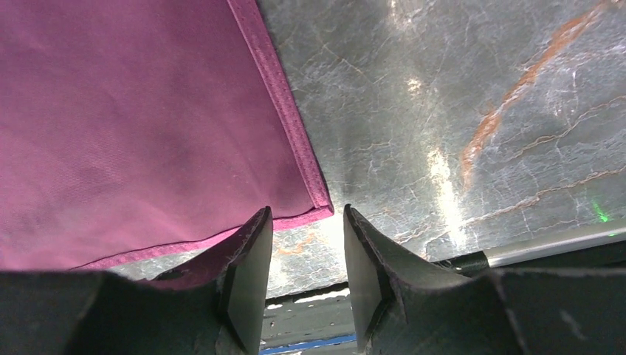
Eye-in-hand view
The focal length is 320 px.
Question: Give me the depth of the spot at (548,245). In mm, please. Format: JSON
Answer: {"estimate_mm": 175}

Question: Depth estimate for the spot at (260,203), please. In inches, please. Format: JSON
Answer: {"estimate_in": 6.3}

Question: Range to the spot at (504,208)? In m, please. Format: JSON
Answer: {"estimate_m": 0.158}

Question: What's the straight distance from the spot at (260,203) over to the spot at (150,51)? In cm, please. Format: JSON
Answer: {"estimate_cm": 8.0}

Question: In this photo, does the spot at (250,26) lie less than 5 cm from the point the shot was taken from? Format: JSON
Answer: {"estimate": false}

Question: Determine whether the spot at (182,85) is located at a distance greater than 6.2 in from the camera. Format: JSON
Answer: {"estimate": false}

